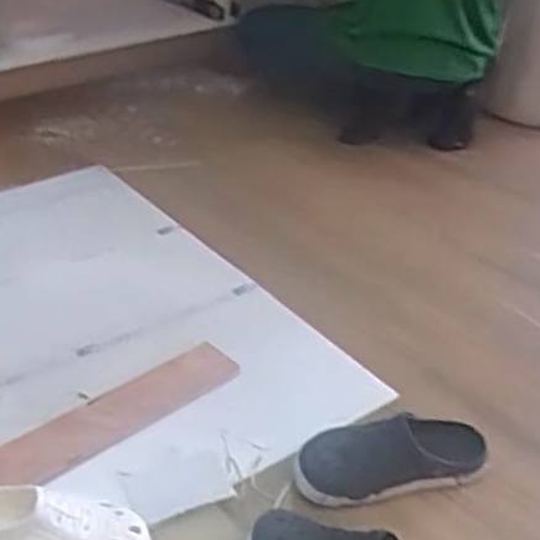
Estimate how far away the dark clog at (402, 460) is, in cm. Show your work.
Edges: (293, 478), (484, 436)
Real size ≈ 27.1 cm
Size in the image = sqrt((484 - 293)^2 + (478 - 436)^2) = 196 px
Focal length ≈ 790 px
Depth = focal length * real size / size in the image = 790 * 27.1 / 196 = 109.2 cm
